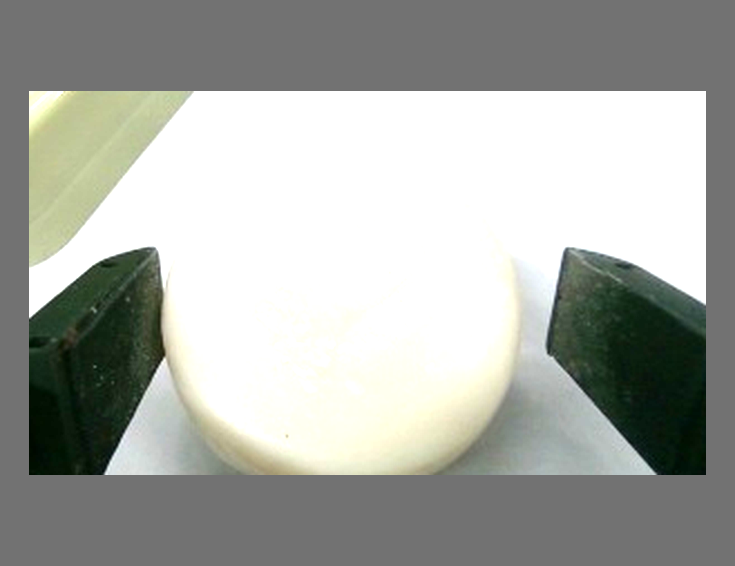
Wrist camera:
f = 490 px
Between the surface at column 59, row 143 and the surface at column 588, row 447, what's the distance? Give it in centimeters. 14 cm
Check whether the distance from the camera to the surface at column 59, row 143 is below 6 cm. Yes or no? No
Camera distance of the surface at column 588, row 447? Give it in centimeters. 11 cm
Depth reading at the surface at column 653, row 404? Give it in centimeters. 8 cm
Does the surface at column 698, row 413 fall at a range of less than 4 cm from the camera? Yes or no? No
